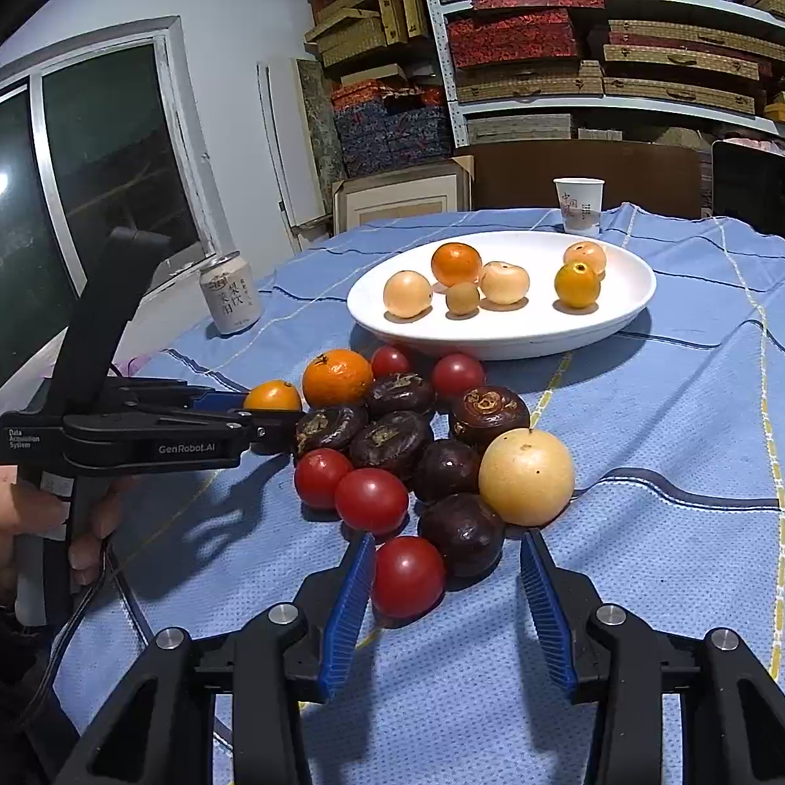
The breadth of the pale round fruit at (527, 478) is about 4 centimetres.
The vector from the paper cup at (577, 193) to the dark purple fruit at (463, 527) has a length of 51 centimetres.
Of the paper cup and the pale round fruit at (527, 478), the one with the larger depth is the paper cup.
